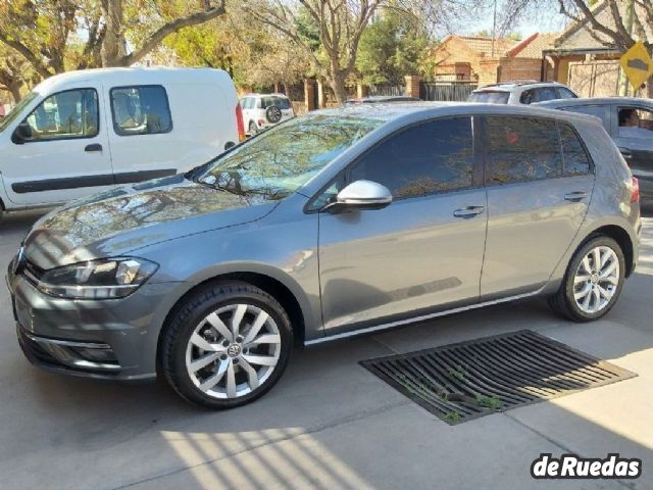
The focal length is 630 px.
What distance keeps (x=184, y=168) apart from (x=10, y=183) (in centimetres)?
208

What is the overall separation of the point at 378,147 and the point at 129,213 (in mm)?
1510

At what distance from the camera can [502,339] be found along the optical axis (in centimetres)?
449

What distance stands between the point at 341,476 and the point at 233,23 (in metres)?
19.0

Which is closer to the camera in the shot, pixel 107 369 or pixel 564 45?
pixel 107 369

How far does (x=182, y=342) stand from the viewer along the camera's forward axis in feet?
10.6

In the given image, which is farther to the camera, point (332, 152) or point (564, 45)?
point (564, 45)

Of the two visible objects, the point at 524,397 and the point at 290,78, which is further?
the point at 290,78

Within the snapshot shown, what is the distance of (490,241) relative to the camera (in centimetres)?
411

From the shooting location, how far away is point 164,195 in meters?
3.94

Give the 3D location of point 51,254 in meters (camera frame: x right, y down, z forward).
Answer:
(-1.47, 0.05, 3.36)

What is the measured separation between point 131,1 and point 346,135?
1311cm

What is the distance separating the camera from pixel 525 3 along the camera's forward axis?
52.1 feet

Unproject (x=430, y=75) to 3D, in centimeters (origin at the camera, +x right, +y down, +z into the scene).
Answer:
(499, -818, 3025)

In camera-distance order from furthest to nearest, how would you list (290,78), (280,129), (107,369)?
(290,78) > (280,129) > (107,369)

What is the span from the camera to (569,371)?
13.1 feet

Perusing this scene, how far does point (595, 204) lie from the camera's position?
15.0ft

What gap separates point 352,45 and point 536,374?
52.4 ft

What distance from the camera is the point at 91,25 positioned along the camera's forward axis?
16969 mm

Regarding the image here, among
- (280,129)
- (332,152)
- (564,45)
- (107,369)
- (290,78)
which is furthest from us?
(290,78)

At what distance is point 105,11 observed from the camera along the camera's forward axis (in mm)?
12859

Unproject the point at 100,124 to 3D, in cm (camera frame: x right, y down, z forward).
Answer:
(-280, -150, 777)

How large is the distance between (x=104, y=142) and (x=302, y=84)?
2834 centimetres
